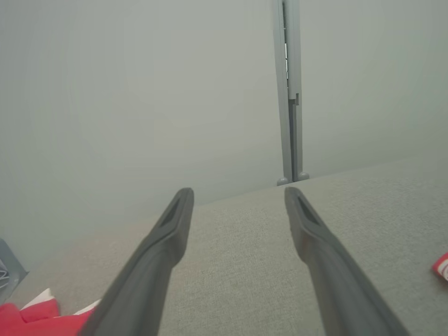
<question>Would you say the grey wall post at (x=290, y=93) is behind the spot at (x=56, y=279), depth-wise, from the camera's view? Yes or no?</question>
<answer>Yes</answer>
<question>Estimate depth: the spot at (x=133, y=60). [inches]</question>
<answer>About 23.3 inches</answer>
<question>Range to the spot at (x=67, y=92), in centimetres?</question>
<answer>About 60.5 centimetres</answer>
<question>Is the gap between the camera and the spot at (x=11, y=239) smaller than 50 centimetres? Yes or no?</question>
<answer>No</answer>
